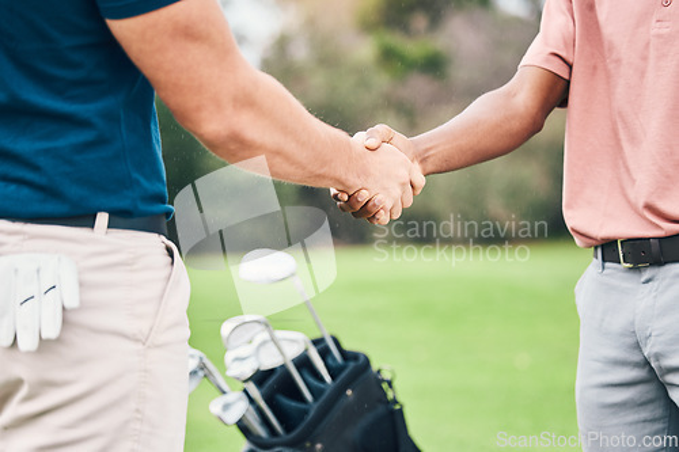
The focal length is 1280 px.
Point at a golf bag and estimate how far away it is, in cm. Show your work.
Position in the image: (333, 409)
Endpoints: (239, 422), (402, 411)
Size in the image = sqrt((402 - 239)^2 + (422 - 411)^2) = 163 px
True size ≈ 32.0 cm
Depth = focal length * true size / size in the image = 1280 * 32.0 / 163 = 251.3 cm
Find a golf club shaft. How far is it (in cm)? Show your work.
Position in the image: (317, 319)
Endpoints: (294, 276), (341, 361)
Size in the image = sqrt((341 - 294)^2 + (361 - 276)^2) = 97 px
True size ≈ 19.8 cm
Depth = focal length * true size / size in the image = 1280 * 19.8 / 97 = 261.3 cm
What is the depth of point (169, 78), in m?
1.631
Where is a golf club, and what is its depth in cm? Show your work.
Position in the image: (280, 272)
Endpoints: (253, 251), (342, 361)
Size in the image = sqrt((342 - 253)^2 + (361 - 251)^2) = 141 px
True size ≈ 26.0 cm
Depth = focal length * true size / size in the image = 1280 * 26.0 / 141 = 236.0 cm
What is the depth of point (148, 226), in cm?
170.4
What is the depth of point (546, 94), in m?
2.151
